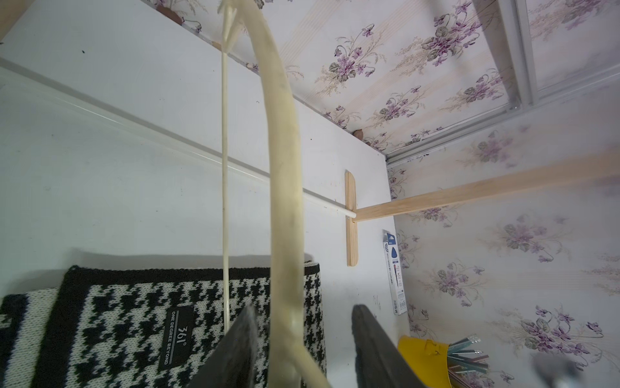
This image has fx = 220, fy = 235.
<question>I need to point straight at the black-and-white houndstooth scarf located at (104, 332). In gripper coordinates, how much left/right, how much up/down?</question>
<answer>195 mm to the left, then 120 mm down</answer>
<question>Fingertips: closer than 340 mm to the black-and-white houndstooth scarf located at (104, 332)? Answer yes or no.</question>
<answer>yes</answer>
